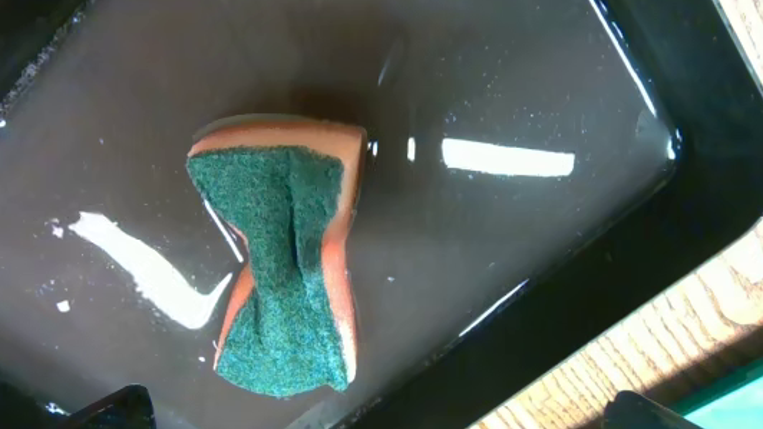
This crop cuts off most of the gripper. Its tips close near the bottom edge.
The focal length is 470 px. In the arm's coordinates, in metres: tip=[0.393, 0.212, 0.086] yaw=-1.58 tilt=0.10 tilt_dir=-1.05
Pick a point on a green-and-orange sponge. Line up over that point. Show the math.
Green-and-orange sponge: pixel (278, 267)
Where the gripper would land: (359, 244)
Error right in the picture ≈ -0.026 m
Error up in the picture ≈ 0.006 m, after correcting for the viewing angle (in raw pixels, the point is below the landing spot)
Picture right, in the arm's axes = (cos(yaw), sin(yaw)) = (cos(-1.58), sin(-1.58)) = (-0.009, -1.000)
Picture up, in the arm's axes = (-sin(yaw), cos(yaw)) = (1.000, -0.009)
Move = error right × picture right + error up × picture up = -0.026 × (-0.009, -1.000) + 0.006 × (1.000, -0.009) = (0.006, 0.026) m
New position = tip + move = (0.393, 0.212) + (0.006, 0.026) = (0.399, 0.238) m
Distance to move = √(0.006² + 0.026²) = 0.027 m
Lined up before the move (within 0.02 m)? 0.027 ≥ 0.02, so no
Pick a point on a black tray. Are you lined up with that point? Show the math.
Black tray: pixel (702, 145)
Where the gripper would land: (359, 244)
Error right in the picture ≈ 0.115 m
Error up in the picture ≈ 0.040 m
Picture right, in the arm's axes = (cos(yaw), sin(yaw)) = (cos(-1.58), sin(-1.58)) = (-0.009, -1.000)
Picture up, in the arm's axes = (-sin(yaw), cos(yaw)) = (1.000, -0.009)
Move = error right × picture right + error up × picture up = 0.115 × (-0.009, -1.000) + 0.040 × (1.000, -0.009) = (0.039, -0.115) m
New position = tip + move = (0.393, 0.212) + (0.039, -0.115) = (0.432, 0.097) m
Distance to move = √(0.039² + (-0.115)²) = 0.121 m
Lined up (within 0.02 m)? 0.121 ≥ 0.02, so no
